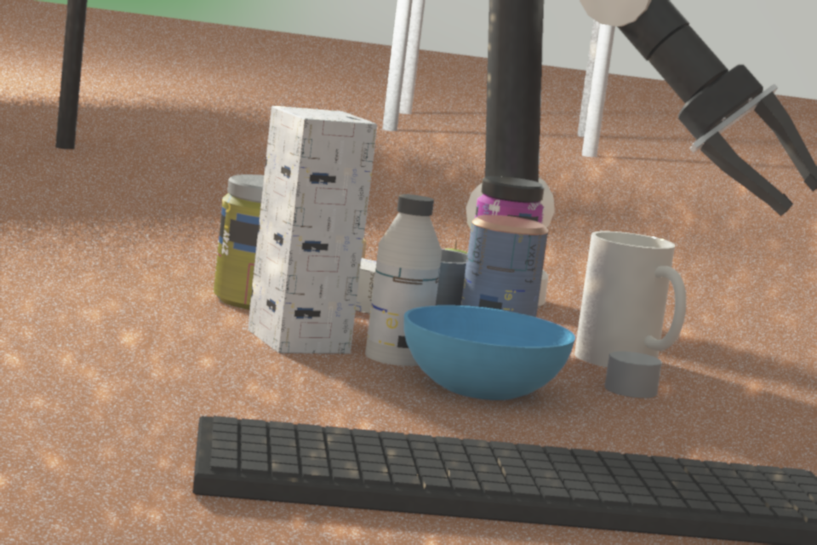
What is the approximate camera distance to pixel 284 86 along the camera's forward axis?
391.6 cm

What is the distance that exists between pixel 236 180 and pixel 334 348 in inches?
8.63

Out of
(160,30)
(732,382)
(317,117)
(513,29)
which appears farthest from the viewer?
(160,30)

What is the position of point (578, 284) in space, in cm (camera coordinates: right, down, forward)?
(18.8, 1.4, 190.5)

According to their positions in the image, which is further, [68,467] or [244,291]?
[244,291]

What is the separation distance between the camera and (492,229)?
1.45 m

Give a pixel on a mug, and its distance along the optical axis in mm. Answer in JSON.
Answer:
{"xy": [628, 297], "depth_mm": 1510}

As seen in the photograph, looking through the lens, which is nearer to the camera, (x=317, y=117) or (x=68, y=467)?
(x=68, y=467)

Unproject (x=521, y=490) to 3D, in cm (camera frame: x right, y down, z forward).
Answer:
(7.1, 13.7, 108.2)

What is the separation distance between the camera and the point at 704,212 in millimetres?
2642

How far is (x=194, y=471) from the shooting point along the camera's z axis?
3.462 feet

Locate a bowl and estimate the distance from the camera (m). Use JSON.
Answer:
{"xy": [486, 360], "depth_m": 1.317}

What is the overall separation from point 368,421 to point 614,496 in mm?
232

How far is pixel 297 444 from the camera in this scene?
113.1cm

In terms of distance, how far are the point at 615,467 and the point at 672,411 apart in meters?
0.25

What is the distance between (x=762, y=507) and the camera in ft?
3.64

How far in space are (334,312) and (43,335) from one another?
0.24 metres

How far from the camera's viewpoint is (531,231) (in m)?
1.46

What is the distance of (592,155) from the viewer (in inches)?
127.18
